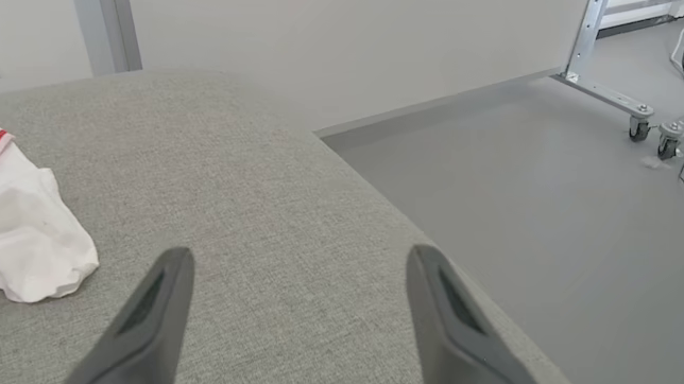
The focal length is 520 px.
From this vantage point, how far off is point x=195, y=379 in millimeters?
Approximately 228mm
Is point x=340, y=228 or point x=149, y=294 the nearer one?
Point x=149, y=294
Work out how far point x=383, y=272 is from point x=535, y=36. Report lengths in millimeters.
Approximately 1042mm
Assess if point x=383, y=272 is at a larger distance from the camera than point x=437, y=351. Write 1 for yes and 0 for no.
1
